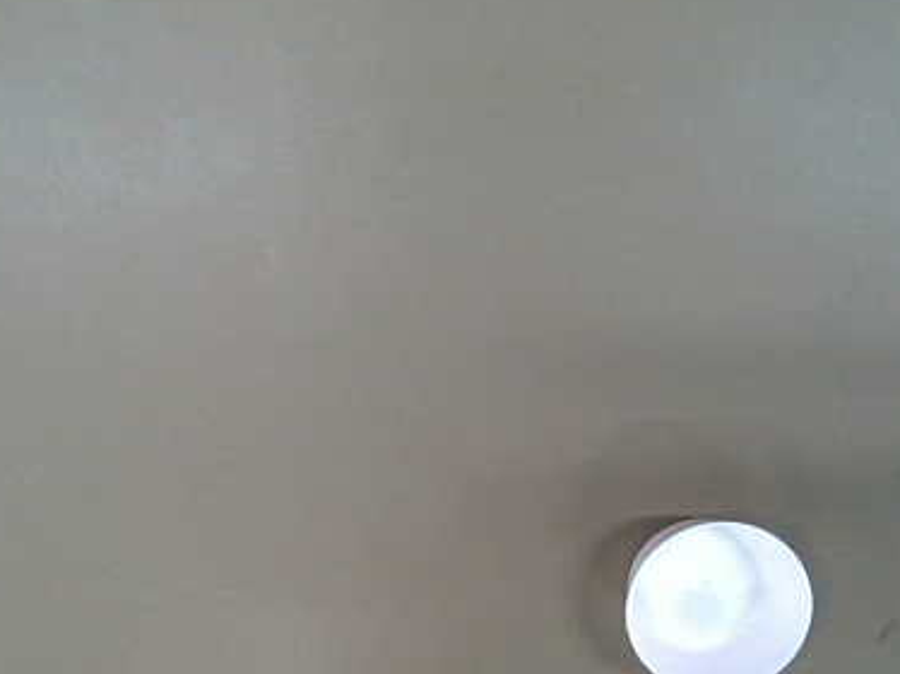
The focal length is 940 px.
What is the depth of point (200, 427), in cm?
63.6
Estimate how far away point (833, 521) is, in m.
0.627
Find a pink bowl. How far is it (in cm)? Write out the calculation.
Position in the image: (718, 605)
Edges: (624, 609), (814, 609)
Size in pixels = 814 − 624 = 190 px
True size ≈ 12.4 cm
Depth = focal length × true size / size in pixels = 940 × 12.4 / 190 = 61.3 cm
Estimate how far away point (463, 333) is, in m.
0.616
